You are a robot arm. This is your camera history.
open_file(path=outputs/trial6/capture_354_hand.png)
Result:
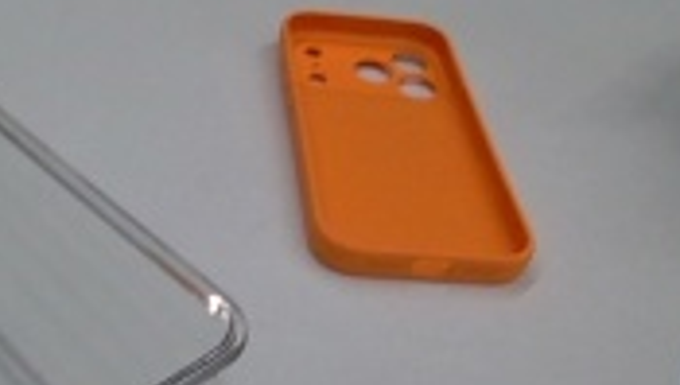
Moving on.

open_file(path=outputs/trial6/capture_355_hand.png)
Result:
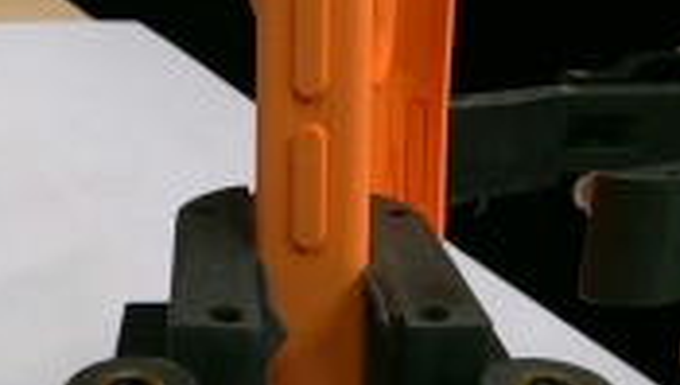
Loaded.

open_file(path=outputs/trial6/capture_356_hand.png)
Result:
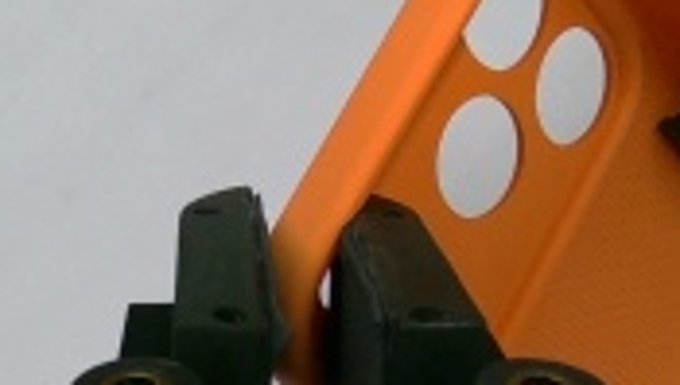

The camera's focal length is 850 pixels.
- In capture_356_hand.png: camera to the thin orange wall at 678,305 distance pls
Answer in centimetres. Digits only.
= 14.8
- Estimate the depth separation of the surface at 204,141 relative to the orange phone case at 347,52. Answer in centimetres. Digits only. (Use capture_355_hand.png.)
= 43.5
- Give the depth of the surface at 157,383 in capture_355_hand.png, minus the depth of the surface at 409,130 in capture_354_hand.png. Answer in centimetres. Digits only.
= -27.7
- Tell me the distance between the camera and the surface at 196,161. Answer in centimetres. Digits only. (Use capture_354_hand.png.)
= 30.6
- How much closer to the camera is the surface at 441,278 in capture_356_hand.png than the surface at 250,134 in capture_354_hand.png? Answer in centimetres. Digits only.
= 24.1
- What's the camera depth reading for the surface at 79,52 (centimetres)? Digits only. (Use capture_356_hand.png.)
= 36.9
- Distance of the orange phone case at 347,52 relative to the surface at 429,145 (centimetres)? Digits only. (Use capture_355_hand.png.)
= 6.4
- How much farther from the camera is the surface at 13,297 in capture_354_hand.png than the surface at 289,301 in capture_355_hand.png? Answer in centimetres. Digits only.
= 14.5
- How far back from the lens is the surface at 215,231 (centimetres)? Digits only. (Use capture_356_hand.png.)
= 10.0
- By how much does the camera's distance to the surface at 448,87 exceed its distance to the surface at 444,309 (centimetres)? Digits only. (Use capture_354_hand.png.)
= 11.0
